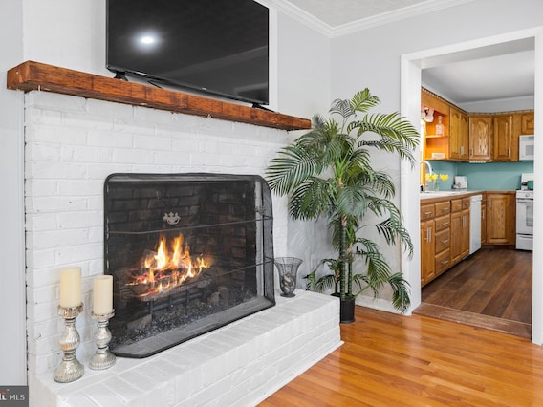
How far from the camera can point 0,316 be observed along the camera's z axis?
1.63m

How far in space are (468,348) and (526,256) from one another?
3.72m

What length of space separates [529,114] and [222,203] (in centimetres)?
583

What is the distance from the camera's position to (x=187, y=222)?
226 cm

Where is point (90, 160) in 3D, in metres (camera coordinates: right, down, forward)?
(-0.81, -0.19, 1.82)

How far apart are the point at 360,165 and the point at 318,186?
0.48 metres

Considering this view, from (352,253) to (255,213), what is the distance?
0.89 m

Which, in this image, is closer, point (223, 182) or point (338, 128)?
point (223, 182)

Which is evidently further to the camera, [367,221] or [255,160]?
[367,221]

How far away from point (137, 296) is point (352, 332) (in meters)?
1.60

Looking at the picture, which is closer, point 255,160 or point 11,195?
point 11,195

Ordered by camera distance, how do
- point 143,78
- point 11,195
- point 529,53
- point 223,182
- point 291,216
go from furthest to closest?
point 529,53 → point 291,216 → point 223,182 → point 143,78 → point 11,195

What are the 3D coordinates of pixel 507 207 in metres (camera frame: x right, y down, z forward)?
(3.65, 0.07, 6.30)

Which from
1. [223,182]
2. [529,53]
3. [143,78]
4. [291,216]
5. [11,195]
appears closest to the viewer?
[11,195]

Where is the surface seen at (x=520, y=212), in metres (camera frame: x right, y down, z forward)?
(3.67, 0.13, 6.00)

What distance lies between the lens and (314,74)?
3.41 metres

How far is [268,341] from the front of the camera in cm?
212

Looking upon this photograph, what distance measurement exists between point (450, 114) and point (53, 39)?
17.4 feet

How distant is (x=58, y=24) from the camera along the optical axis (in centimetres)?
175

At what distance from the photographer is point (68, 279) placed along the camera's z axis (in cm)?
162

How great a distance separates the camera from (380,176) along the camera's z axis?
298 centimetres

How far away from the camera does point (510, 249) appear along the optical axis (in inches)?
242

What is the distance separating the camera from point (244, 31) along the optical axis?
2.53 meters
